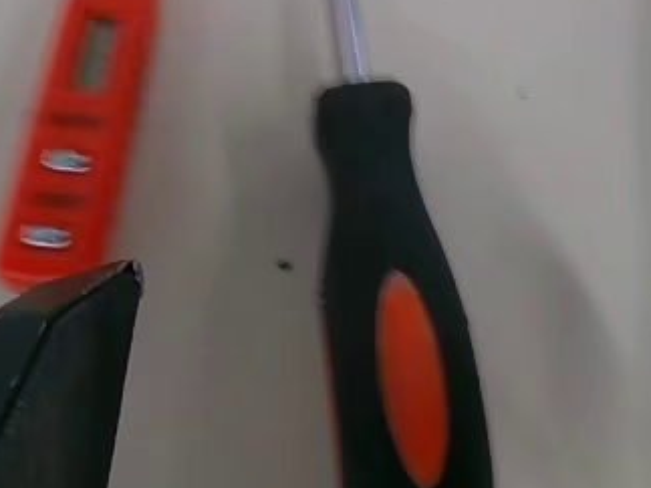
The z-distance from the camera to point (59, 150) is 13.2 cm.
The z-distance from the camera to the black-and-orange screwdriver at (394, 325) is 12.0 cm.
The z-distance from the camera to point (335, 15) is 15.6 cm.
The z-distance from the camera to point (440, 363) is 11.8 cm.
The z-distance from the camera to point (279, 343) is 13.1 cm.
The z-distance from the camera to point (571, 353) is 13.3 cm.
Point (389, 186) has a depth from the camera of 13.2 cm.
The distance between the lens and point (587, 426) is 12.9 cm.
